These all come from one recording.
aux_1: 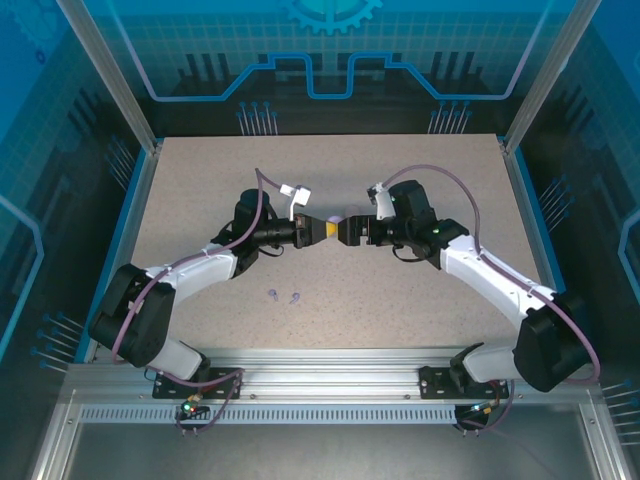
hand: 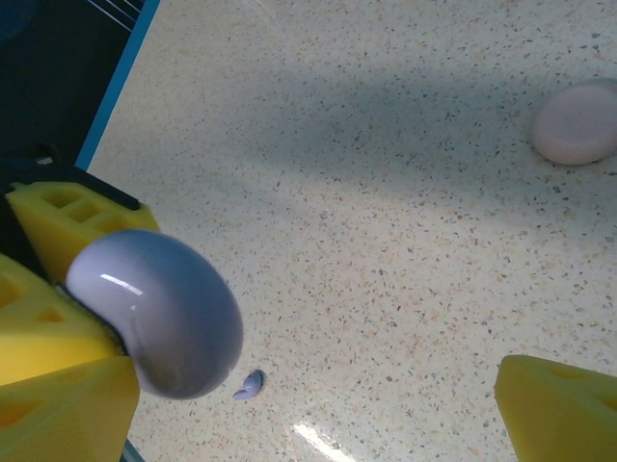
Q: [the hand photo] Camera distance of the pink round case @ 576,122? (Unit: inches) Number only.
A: 8.5
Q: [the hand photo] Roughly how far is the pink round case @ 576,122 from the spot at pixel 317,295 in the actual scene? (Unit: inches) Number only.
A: 8.1
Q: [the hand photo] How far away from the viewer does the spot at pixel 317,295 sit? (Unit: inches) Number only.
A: 12.0
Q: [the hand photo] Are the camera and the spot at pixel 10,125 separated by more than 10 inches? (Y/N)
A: Y.
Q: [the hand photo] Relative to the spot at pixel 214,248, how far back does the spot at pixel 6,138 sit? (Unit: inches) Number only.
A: 7.2
